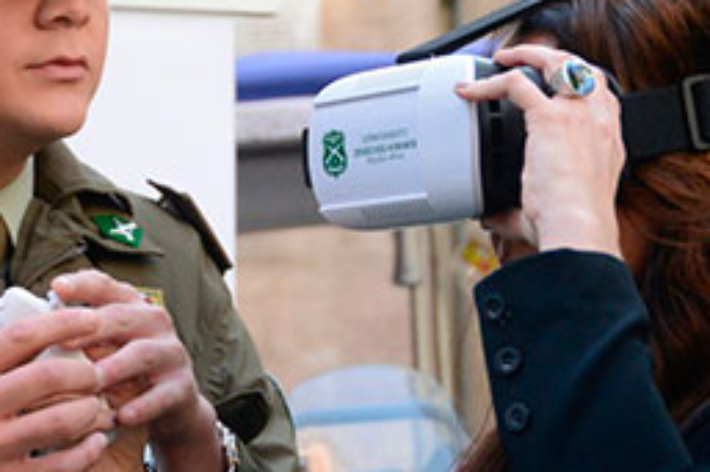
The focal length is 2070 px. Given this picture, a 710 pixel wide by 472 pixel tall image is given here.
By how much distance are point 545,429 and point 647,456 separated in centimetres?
10

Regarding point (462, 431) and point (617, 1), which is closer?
point (617, 1)

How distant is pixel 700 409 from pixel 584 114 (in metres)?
0.33

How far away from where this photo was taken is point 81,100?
96.3 inches

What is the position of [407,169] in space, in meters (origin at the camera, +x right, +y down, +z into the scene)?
(0.05, -0.07, 2.14)

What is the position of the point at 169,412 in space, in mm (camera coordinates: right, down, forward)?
(-205, 196, 2313)

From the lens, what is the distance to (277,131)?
568cm

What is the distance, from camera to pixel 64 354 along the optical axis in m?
2.12

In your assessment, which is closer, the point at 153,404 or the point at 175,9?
the point at 153,404

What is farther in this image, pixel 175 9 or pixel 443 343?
pixel 443 343

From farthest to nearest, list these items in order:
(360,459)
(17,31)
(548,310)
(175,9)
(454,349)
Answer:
1. (454,349)
2. (360,459)
3. (175,9)
4. (17,31)
5. (548,310)

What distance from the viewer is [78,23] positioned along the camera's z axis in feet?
8.14

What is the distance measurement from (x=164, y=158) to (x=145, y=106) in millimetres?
107

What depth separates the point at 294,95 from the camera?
590cm

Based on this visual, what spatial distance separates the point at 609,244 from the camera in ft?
6.54

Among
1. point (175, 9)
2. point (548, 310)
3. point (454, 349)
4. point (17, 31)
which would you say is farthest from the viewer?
point (454, 349)

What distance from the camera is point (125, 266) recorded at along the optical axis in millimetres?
2617

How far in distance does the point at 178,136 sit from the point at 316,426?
1524 mm

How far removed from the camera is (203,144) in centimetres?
400

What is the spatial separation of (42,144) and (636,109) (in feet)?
2.49

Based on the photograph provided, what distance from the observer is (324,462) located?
5179 millimetres

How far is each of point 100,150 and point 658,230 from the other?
74.8 inches

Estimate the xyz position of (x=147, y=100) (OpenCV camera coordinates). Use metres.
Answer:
(-0.40, -0.26, 3.97)
